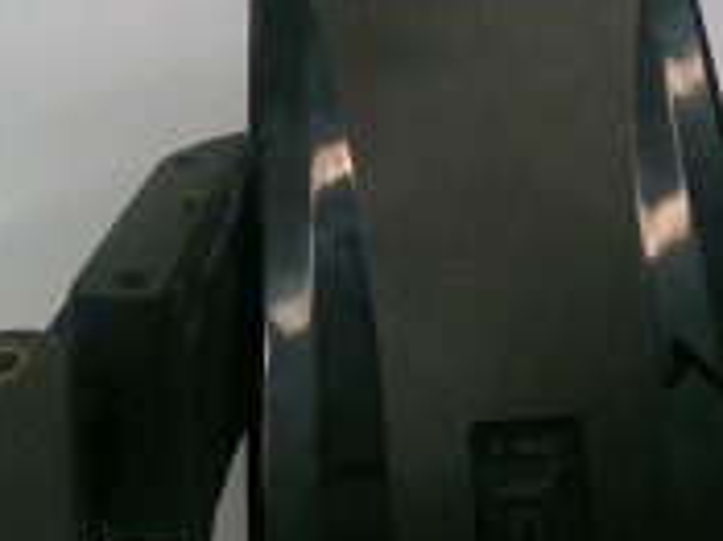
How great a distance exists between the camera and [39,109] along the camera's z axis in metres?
0.147

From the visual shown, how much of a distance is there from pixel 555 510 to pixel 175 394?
32 millimetres

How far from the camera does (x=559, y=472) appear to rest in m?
0.077

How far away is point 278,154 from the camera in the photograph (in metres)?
0.090

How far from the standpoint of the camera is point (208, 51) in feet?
0.501

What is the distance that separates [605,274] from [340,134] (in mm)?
29

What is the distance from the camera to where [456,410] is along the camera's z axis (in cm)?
7.9

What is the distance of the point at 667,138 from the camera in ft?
0.293

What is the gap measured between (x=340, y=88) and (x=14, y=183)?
7.2cm

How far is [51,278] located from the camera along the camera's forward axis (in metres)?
0.136

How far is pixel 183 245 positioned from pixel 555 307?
34 mm

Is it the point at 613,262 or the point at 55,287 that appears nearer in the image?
the point at 613,262

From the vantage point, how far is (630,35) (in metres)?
0.093

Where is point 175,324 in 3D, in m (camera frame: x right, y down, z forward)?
(-0.014, 0.004, 0.069)

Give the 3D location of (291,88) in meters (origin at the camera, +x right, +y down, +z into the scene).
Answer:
(-0.007, -0.019, 0.092)

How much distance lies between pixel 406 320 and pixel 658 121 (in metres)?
0.034

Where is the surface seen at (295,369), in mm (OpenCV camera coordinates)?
(-6, 9, 81)

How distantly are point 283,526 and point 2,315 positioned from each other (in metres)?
0.075

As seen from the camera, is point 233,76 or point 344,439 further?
point 233,76

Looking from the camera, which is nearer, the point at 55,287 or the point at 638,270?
the point at 638,270

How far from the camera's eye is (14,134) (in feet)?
0.475
